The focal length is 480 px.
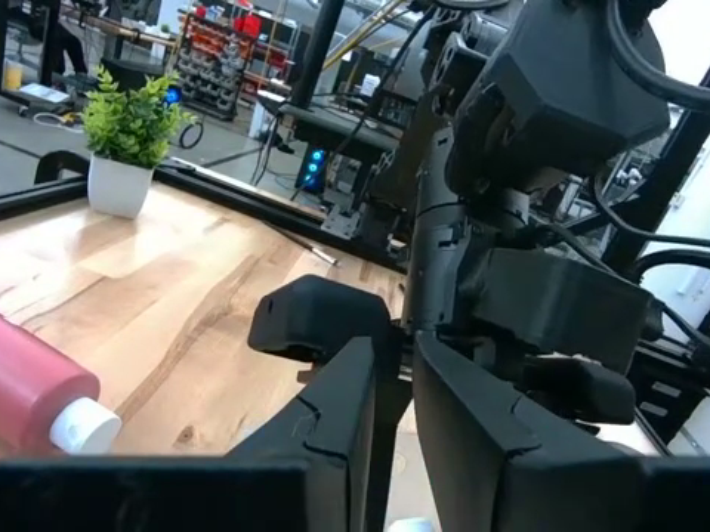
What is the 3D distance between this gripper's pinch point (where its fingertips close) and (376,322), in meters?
0.078

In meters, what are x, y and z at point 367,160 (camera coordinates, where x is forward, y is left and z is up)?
(1.181, -0.030, 0.259)

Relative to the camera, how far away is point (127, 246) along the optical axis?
20.55 inches

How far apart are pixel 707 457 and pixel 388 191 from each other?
68.4cm

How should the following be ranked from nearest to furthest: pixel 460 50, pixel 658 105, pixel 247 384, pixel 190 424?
pixel 658 105 → pixel 460 50 → pixel 190 424 → pixel 247 384

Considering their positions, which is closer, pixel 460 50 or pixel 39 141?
pixel 460 50

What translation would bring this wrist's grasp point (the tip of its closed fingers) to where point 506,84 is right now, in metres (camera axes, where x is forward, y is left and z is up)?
(0.072, -0.048, 0.089)

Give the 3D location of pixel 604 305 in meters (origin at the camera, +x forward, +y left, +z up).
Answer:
(0.172, -0.089, -0.014)

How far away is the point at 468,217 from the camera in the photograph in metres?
0.227

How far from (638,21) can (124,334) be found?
1.259 feet

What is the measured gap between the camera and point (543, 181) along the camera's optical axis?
204mm

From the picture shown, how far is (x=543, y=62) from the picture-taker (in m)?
0.176

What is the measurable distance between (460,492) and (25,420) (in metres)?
0.247

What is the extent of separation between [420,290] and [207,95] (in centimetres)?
452.1

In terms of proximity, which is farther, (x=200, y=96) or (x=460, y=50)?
(x=200, y=96)

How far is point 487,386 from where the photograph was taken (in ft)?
0.257

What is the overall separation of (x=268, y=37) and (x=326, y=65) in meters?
3.255

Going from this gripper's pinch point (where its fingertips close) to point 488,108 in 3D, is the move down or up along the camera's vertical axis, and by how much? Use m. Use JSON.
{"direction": "up", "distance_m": 0.084}

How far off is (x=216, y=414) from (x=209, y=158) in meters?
3.992

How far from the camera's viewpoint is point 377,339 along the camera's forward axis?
7.34 inches

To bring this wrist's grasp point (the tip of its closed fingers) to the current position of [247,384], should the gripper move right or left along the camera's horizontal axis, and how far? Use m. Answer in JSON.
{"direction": "left", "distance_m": 0.094}

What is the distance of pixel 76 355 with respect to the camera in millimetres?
339

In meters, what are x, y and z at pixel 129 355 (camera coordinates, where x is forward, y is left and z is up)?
(0.360, 0.171, -0.068)

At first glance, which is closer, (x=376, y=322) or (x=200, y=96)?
(x=376, y=322)

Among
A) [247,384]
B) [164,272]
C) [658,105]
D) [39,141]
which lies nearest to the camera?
[658,105]

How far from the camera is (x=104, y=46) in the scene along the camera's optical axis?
397.2 cm

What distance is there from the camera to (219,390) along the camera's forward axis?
359 millimetres
